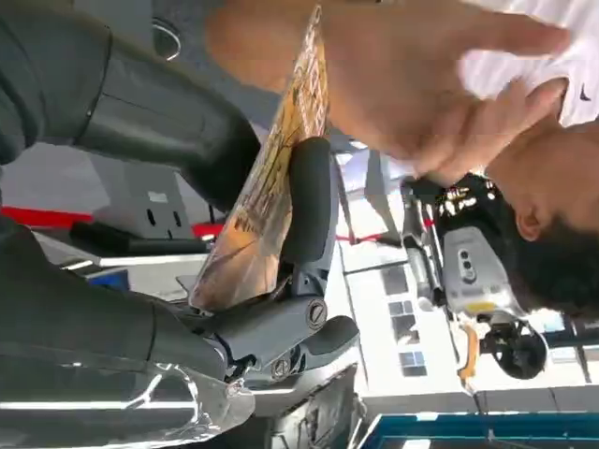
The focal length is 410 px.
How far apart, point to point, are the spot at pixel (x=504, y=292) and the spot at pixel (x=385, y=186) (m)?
Just about 2.18 m.
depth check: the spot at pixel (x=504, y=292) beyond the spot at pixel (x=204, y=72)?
No
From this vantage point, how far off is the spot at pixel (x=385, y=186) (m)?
The depth is 3.66 m.
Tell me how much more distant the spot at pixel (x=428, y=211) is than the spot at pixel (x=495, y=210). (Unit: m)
0.26 m more distance.
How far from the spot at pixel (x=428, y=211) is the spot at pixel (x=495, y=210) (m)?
~0.32 m
